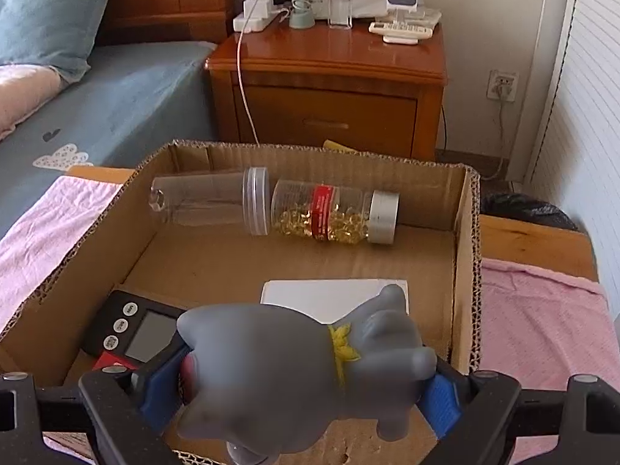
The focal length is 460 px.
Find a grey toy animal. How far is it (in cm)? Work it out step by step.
Location: (293, 375)
Opposite edges: (183, 393), (437, 363)
Span in the image = √((437 − 183)² + (393 − 363)²) = 256 px
Physical span ≈ 6.2 cm
Depth = focal length × physical span ÷ span in the image = 460 × 6.2 ÷ 256 = 11.1 cm
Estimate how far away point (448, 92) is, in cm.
118.5
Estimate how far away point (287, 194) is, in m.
0.34
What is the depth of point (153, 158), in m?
0.35
